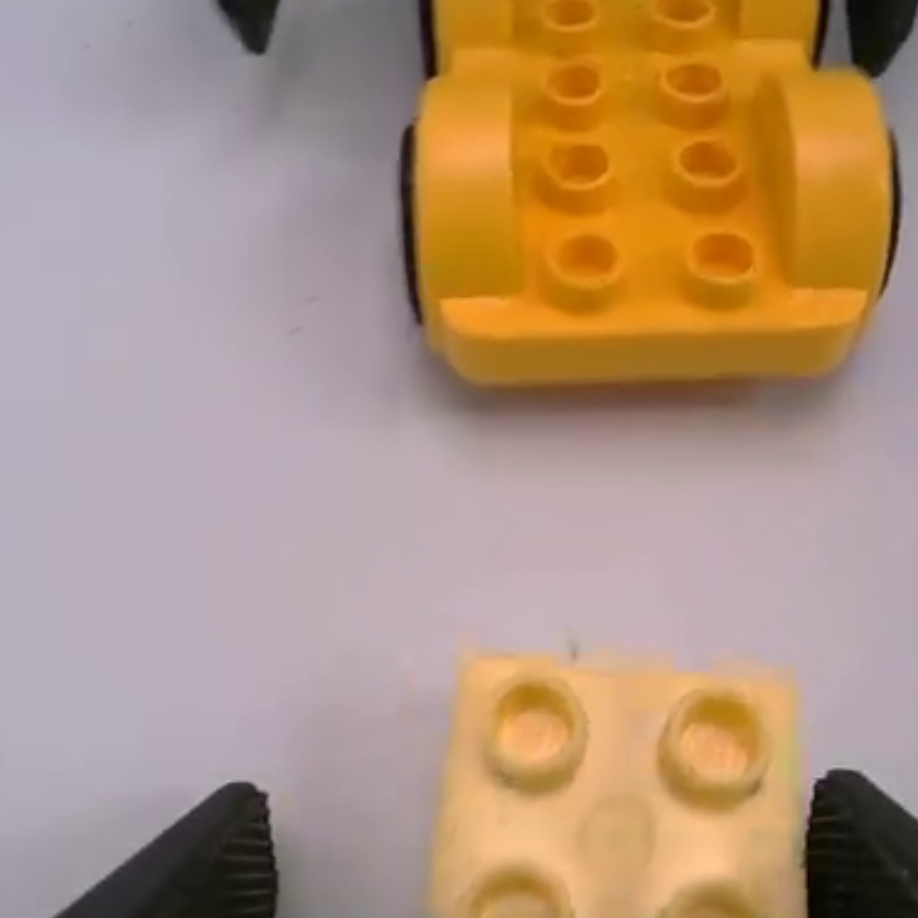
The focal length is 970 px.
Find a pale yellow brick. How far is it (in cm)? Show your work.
Location: (616, 830)
Edge pixels: (431, 860), (806, 860)
Size in the image = 806 − 431 = 375 px
True size ≈ 3.2 cm
Distance = focal length × true size ÷ size in the image = 970 × 3.2 ÷ 375 = 8.3 cm
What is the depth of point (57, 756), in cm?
10.7
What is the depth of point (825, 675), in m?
0.11
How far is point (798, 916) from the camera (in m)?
0.08
